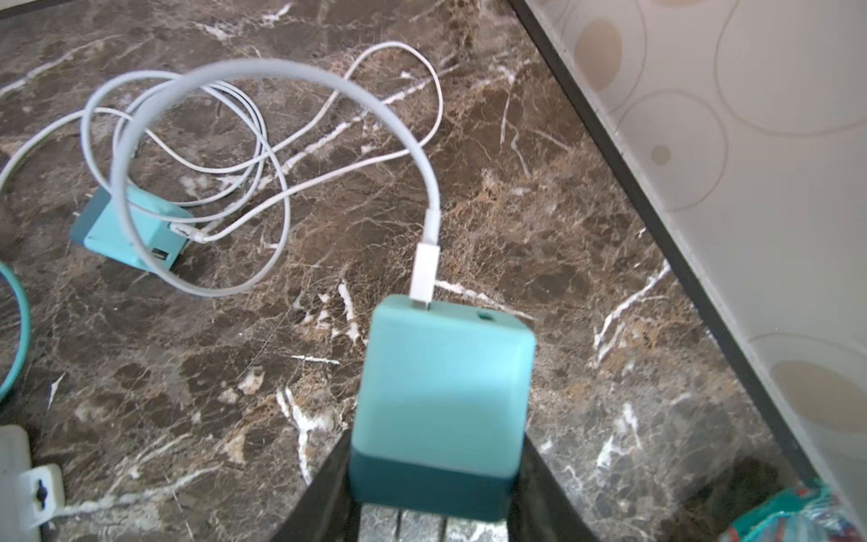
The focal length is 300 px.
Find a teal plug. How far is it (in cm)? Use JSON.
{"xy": [97, 232], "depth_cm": 17.4}
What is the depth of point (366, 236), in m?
0.216
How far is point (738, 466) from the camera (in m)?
0.207
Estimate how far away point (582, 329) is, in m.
0.218
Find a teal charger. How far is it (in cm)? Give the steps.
Location: (440, 416)
Edges: (359, 394), (525, 421)
Apparent size = sqrt((525 - 359)^2 + (421 - 394)^2) = 168 px
Physical size ≈ 3.9 cm
Depth = focal length * physical size / apparent size = 300 * 3.9 / 168 = 7.0 cm
